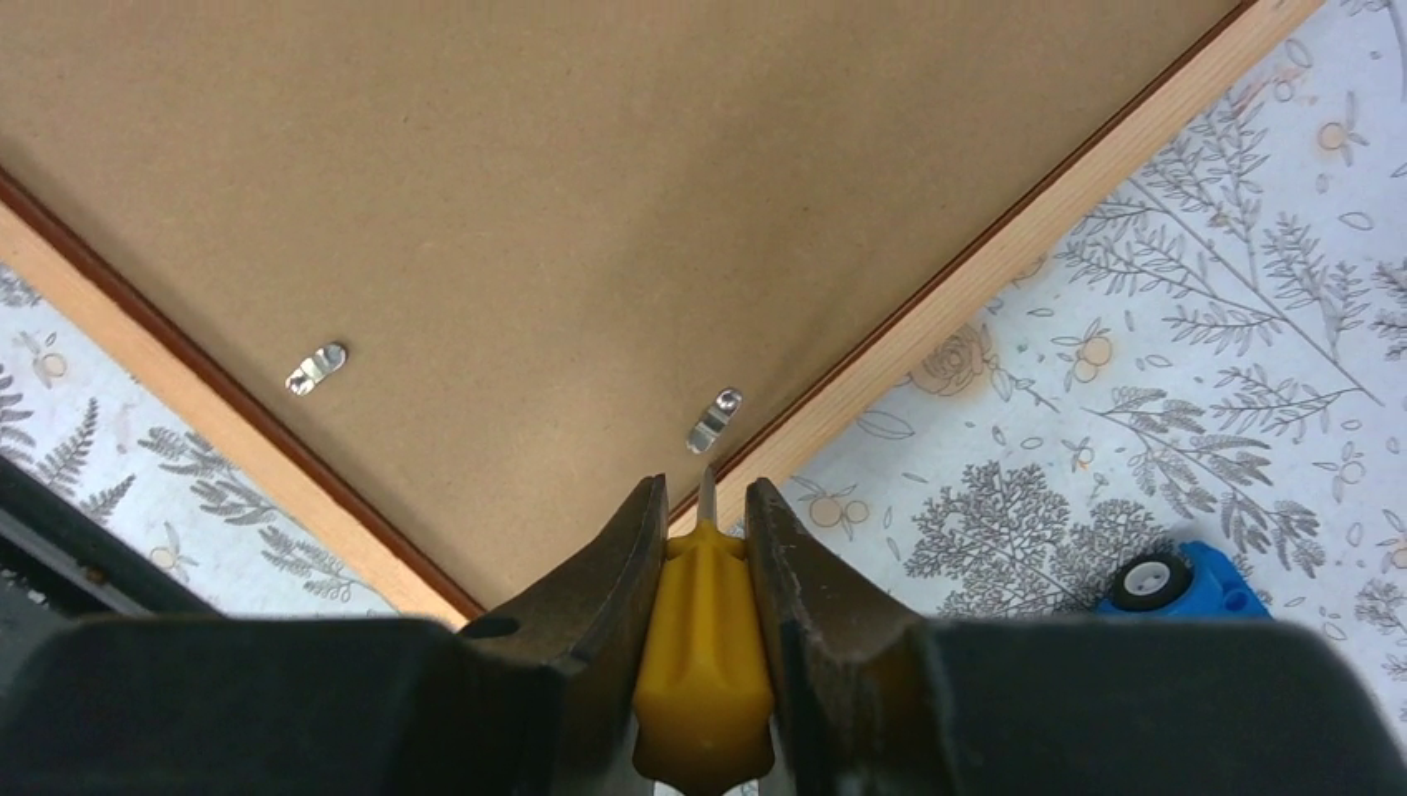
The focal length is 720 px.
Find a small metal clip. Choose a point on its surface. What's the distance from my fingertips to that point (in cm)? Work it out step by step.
Where the fingertips would meet: at (706, 494), depth ~ 14.9 cm
Small metal clip: at (319, 365), depth ~ 22.7 cm
Ahead = object depth - fingertip depth = 22.7 - 14.9 = 7.8 cm
Right of the fingertips ~ -12.4 cm
Down from the fingertips ~ -3.1 cm
Distance = sqrt(ahead**2 + right**2 + down**2) = sqrt(7.8**2 + (-12.4)**2 + (-3.1)**2) = 15.0 cm
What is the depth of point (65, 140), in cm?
21.2
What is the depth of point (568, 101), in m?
0.213
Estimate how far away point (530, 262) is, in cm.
22.3
